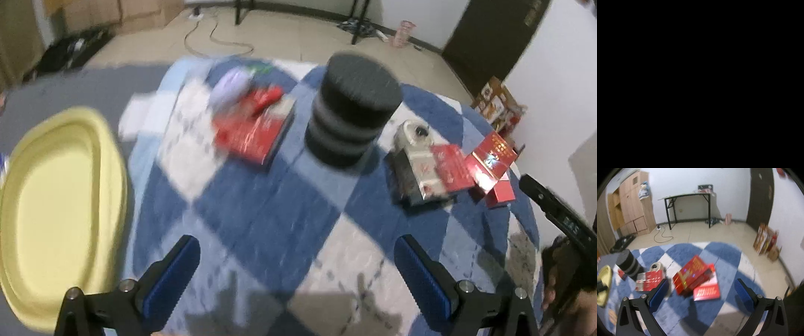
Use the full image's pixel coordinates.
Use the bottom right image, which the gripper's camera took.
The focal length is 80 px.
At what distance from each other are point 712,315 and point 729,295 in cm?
6.8

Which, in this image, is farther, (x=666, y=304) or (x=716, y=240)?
(x=716, y=240)

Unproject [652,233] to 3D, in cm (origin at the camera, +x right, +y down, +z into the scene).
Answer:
(-110.1, -52.0, 150.5)

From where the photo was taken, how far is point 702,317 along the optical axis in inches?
5.88

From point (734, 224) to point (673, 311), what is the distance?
2026 millimetres

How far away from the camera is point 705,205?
61.22 inches

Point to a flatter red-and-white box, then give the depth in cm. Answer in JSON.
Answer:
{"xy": [708, 290], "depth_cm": 16.9}

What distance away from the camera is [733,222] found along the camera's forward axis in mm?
1777

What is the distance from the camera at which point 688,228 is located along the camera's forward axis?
1548 millimetres

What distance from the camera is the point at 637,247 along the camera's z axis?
1.192 metres

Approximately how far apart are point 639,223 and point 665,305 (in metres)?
1.971

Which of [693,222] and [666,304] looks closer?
[666,304]

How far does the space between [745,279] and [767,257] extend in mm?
1147

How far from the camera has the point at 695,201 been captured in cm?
148.9

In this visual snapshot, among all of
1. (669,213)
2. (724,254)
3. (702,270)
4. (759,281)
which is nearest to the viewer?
(702,270)

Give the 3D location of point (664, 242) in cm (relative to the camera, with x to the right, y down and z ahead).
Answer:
(-61.1, -23.2, 120.9)

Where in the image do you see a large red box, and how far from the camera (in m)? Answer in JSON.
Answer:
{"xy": [691, 276], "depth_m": 0.174}

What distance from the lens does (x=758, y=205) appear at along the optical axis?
1.111 m

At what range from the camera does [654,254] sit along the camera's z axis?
0.304 metres
